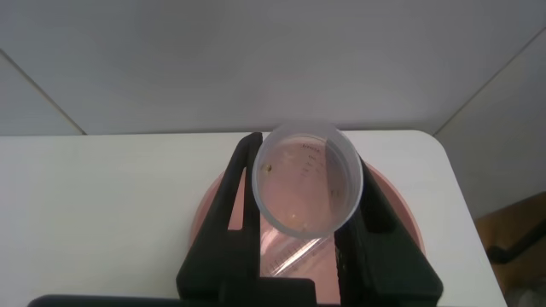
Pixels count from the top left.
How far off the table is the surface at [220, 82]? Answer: 7.3cm
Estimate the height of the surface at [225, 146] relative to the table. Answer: 0.0cm
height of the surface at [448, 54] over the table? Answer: 9.8cm
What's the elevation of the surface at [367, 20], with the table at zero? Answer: 12.9cm
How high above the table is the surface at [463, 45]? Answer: 10.6cm
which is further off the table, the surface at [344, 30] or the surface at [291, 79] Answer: the surface at [344, 30]
